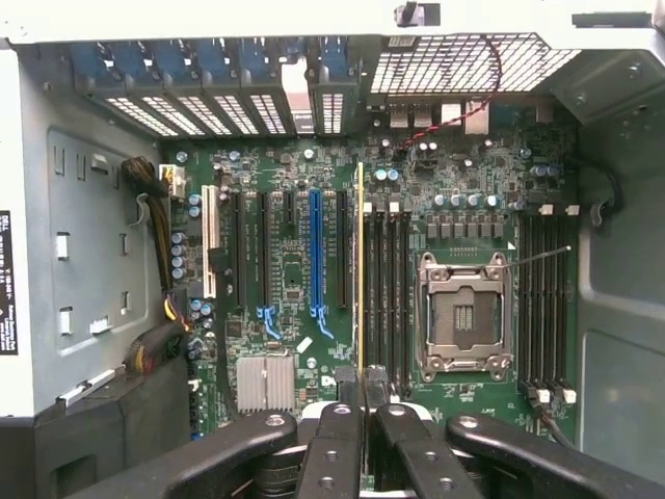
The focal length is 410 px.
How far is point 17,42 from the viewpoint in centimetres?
17.1

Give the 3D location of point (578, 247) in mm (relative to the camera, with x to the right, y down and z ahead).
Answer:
(197, -5, 323)

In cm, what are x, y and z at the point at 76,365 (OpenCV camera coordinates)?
(-13.4, 5.8, 21.3)

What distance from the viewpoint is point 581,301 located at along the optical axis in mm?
320

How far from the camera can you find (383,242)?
321mm

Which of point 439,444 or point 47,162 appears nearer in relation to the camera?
point 439,444

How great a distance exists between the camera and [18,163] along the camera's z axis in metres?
0.177

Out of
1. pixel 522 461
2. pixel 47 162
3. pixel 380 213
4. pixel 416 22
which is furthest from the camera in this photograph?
pixel 380 213

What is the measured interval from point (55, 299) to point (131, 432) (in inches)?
3.21

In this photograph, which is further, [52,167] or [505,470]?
[52,167]

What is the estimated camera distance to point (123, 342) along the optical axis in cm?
26.1

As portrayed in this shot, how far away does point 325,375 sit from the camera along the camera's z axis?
1.070ft

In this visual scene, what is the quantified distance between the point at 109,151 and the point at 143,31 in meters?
0.103

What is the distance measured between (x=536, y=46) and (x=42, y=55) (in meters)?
0.246

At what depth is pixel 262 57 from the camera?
0.204 m

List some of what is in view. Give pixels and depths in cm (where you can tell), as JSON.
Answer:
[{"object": "motherboard", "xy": [281, 270], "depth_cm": 32.4}, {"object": "empty processor socket", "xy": [463, 317], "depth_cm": 32.1}, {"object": "ram", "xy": [361, 259]}]

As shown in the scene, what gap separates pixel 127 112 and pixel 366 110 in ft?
0.530

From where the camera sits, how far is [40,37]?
17.0cm
